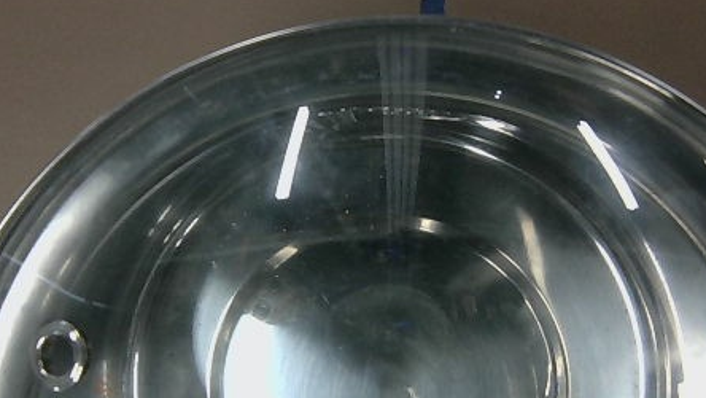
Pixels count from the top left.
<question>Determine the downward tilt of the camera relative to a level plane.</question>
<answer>About 86°</answer>
